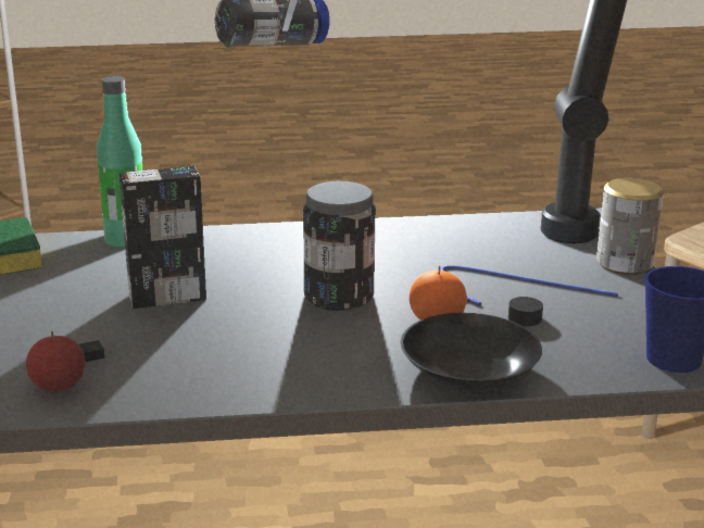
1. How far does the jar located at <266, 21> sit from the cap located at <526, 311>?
1.6 feet.
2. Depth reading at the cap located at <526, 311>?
4.4 feet.
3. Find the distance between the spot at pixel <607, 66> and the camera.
4.9 feet.
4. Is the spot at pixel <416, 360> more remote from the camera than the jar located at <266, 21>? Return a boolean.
False
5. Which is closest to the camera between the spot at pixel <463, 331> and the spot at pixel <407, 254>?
The spot at pixel <463, 331>.
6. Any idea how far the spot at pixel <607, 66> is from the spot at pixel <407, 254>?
1.2 feet.
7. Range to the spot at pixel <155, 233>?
4.4 feet.
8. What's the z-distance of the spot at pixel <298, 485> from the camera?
7.5 feet.
